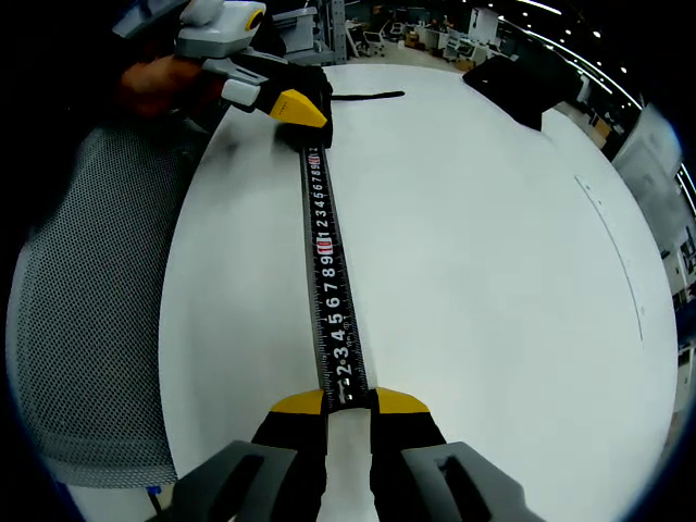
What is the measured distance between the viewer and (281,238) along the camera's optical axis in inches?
6.79

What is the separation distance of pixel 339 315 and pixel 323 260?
3.8 centimetres

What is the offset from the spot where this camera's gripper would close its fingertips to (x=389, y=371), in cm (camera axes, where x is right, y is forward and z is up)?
(2.0, 0.7, 0.3)

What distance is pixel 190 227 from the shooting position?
0.185 metres

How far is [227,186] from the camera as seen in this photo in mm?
203

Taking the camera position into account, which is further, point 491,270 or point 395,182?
point 395,182

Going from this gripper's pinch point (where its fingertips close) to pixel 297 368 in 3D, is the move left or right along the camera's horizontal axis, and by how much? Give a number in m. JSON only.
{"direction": "left", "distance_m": 0.038}

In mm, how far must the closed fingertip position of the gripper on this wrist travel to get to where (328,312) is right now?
44

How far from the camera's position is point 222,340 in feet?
0.466

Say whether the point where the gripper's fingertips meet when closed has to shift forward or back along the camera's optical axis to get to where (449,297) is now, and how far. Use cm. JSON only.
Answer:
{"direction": "forward", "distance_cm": 2.3}

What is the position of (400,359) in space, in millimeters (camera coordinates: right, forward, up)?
(31, 135, -52)

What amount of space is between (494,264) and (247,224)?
0.676 ft

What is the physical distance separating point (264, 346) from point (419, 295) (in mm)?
109

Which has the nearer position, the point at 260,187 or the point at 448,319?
the point at 448,319

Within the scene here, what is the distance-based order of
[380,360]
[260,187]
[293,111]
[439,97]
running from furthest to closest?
[439,97] → [260,187] → [293,111] → [380,360]

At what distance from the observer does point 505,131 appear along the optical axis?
23.3cm

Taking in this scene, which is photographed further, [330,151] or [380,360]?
[330,151]

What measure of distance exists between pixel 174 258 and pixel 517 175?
0.373 meters

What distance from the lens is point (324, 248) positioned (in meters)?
0.148

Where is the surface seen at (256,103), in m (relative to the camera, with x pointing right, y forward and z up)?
(-0.085, 0.153, 0.155)

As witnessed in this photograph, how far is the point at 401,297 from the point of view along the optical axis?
5.93 inches

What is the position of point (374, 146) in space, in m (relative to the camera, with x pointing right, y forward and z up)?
(0.025, 0.216, 0.137)

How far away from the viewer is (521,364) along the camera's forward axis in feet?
0.412

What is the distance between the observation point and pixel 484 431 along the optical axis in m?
0.110

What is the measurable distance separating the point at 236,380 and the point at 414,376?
0.118m

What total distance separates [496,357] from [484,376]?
1.7 cm

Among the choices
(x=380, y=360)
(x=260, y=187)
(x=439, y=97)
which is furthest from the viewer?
(x=439, y=97)
